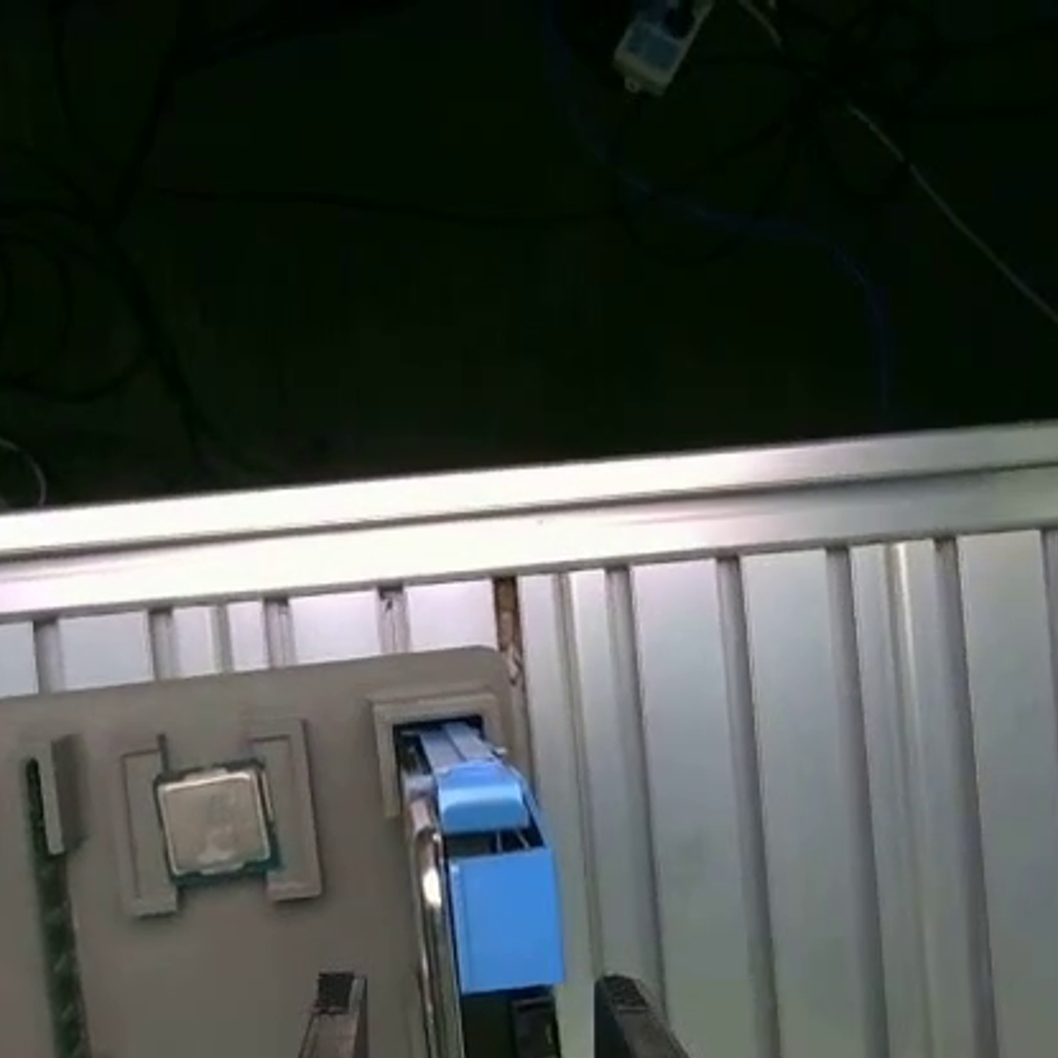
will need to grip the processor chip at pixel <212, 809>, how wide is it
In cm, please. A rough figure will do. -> 3 centimeters.
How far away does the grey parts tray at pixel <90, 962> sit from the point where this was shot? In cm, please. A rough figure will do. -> 34 centimeters.
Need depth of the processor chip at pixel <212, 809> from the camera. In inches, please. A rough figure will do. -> 13 inches.
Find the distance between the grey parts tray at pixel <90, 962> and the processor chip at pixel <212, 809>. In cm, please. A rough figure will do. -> 7 centimeters.
